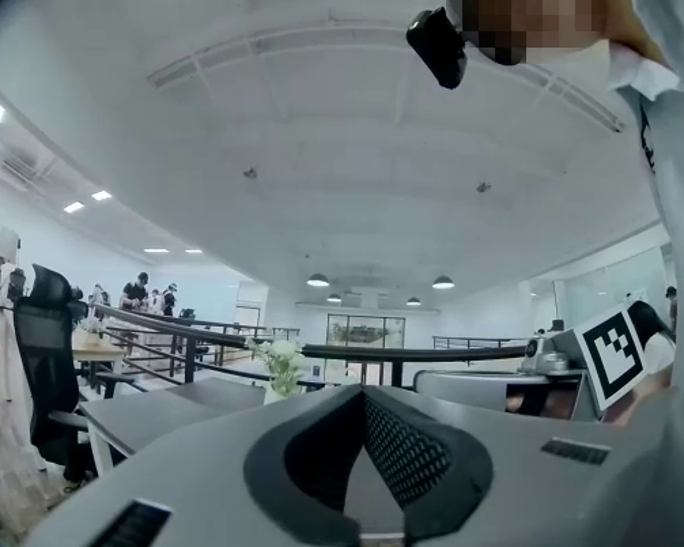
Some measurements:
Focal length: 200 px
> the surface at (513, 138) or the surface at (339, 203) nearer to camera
surface at (513, 138)
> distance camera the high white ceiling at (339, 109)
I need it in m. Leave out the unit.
2.29
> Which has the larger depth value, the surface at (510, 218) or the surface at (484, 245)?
surface at (484, 245)
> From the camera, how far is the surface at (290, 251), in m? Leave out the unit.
6.43
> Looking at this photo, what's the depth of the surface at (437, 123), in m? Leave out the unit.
2.22
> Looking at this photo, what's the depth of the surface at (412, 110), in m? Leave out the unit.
2.14
